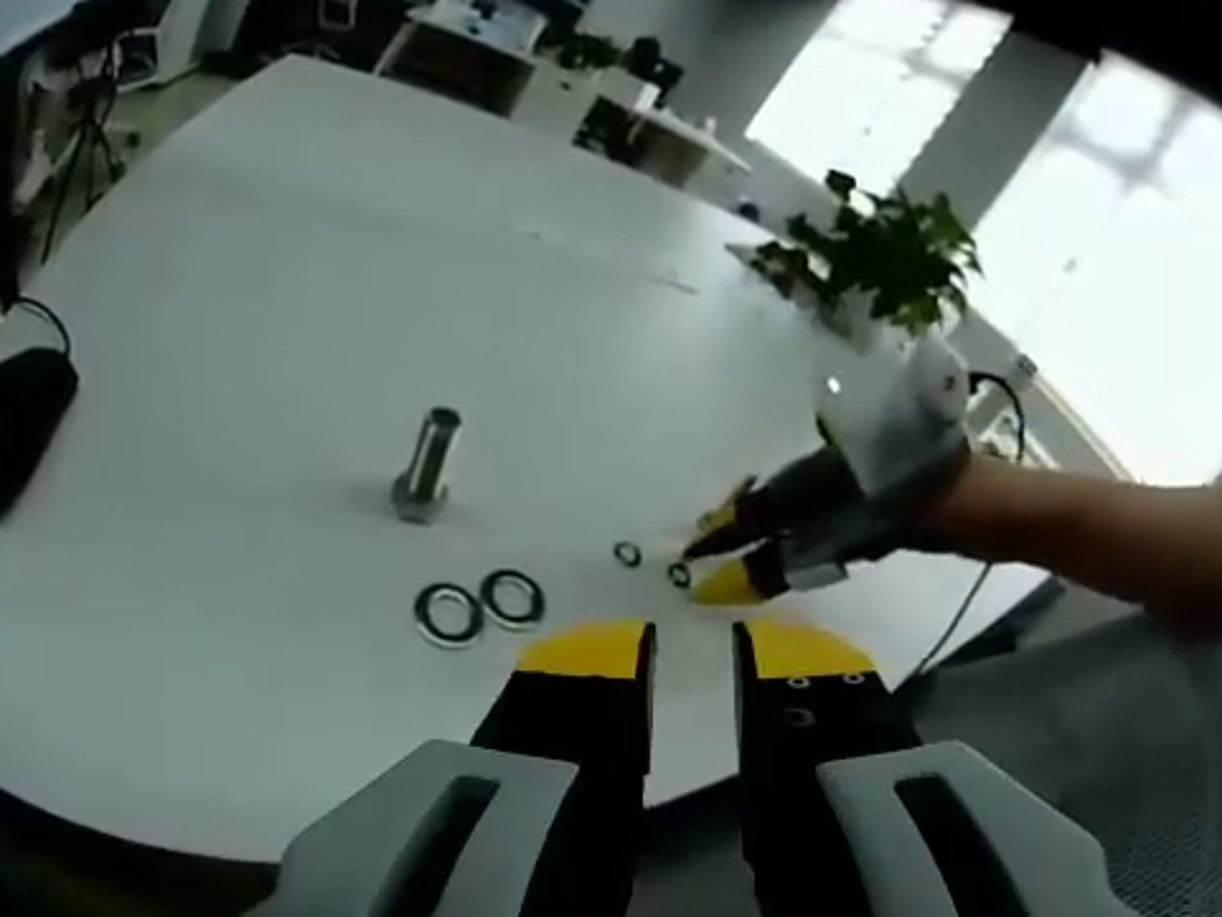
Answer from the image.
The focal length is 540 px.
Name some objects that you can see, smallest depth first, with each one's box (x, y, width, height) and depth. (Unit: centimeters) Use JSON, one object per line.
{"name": "silver metal bolt", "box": [391, 406, 71, 117], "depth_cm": 25.9}
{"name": "green potted plant", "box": [749, 170, 232, 168], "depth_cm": 103.8}
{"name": "green potted plant", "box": [544, 30, 78, 44], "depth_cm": 320.8}

